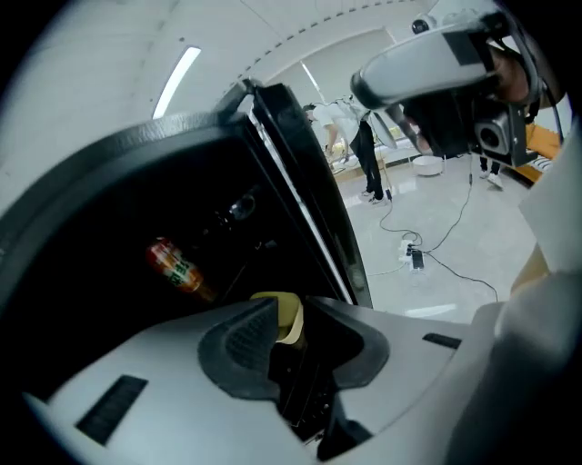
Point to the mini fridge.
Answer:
(136, 173)

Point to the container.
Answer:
(284,318)

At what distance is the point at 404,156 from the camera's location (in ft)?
6.85

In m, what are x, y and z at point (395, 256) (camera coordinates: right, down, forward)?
(0.955, 0.242, 1.066)

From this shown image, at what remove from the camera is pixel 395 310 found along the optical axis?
29.69 inches

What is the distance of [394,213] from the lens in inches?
57.22

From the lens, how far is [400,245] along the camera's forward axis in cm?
111.5

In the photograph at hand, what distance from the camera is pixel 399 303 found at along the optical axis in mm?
765

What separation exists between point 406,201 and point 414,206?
0.16 m

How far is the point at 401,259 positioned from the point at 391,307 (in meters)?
0.45

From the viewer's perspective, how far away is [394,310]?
2.489ft

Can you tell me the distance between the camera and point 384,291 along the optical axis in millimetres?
906

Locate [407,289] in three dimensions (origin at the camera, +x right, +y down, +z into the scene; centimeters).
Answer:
(88.1, 44.5, 79.9)

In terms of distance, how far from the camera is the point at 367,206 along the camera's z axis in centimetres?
181.1
